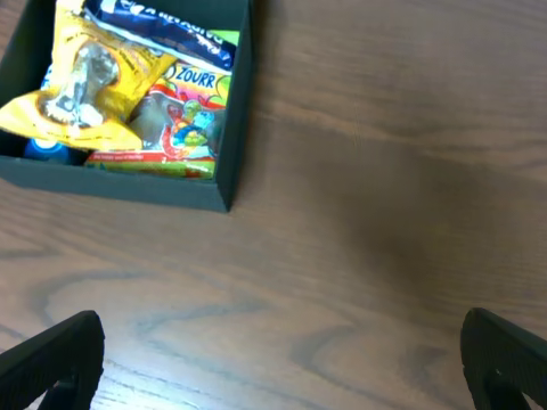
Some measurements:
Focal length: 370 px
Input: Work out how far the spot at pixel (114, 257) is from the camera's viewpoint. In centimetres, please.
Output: 33.4 cm
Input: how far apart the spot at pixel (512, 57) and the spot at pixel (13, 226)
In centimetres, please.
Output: 54.1 cm
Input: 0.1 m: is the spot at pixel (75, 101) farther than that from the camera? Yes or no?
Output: Yes
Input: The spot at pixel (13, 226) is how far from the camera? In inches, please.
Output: 13.4 in
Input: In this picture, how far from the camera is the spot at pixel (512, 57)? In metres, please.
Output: 0.402 m
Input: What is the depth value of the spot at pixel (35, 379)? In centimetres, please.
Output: 7.3 cm
